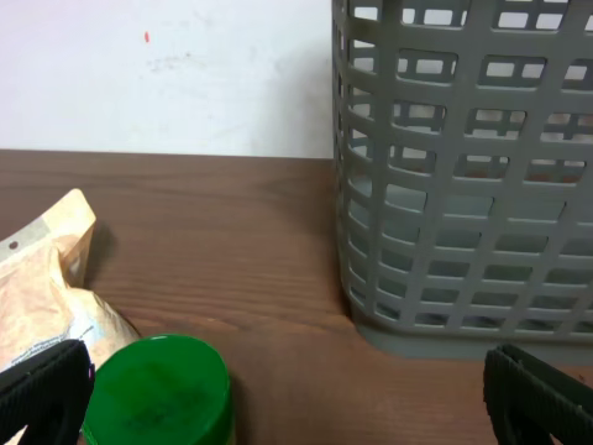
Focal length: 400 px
Does the green plastic lid near column 161, row 396 fail to be farther from the camera than the crinkled cream paper pouch near column 3, row 307?
Yes

With the picture turned half a revolution, where would the gripper lie relative to the crinkled cream paper pouch near column 3, row 307, right or left?
Left

Were the green plastic lid near column 161, row 396 moved across to the gripper's other side, would it appear left of the gripper in the image?
No

Imagine walking toward the camera from a point far beyond both objects along its line of sight. Which would you reach second, the green plastic lid near column 161, row 396 or the crinkled cream paper pouch near column 3, row 307?
The green plastic lid

If the robot shifts sideways to the camera's left, does it go toward or away from the crinkled cream paper pouch near column 3, row 307?
Toward

